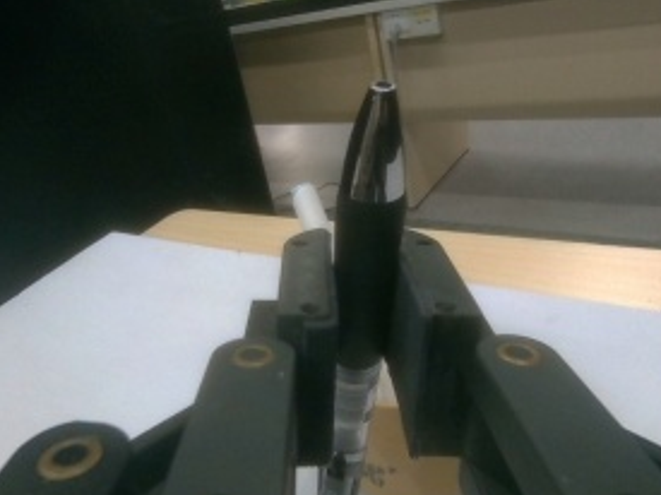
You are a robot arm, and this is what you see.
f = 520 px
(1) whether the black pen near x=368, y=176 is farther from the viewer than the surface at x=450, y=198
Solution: no
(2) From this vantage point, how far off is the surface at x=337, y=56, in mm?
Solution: Around 1650 mm.
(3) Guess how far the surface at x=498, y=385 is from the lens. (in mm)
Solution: It's roughly 65 mm from the lens.
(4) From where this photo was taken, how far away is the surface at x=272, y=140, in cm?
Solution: The surface at x=272, y=140 sits about 286.0 cm away.
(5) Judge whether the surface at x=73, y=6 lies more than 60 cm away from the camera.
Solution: yes
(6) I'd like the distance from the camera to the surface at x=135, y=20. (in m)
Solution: That's 1.092 m.
